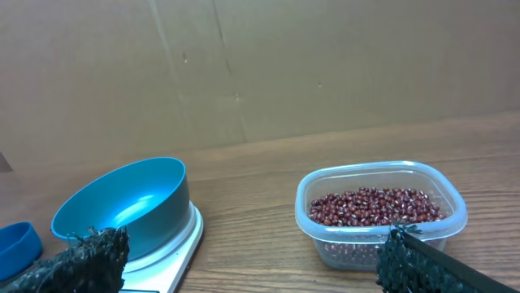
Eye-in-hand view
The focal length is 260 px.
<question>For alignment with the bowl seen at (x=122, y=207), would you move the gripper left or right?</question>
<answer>left</answer>
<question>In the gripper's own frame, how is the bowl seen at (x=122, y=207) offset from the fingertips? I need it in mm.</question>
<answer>left: 212 millimeters / down: 184 millimeters / forward: 256 millimeters</answer>
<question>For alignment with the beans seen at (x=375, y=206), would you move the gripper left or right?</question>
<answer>right</answer>
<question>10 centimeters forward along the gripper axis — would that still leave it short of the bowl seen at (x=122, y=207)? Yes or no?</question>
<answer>yes</answer>
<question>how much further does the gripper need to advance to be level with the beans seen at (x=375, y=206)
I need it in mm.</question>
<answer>~173 millimeters</answer>
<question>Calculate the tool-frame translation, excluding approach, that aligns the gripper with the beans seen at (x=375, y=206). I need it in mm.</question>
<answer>right: 133 millimeters / down: 116 millimeters</answer>
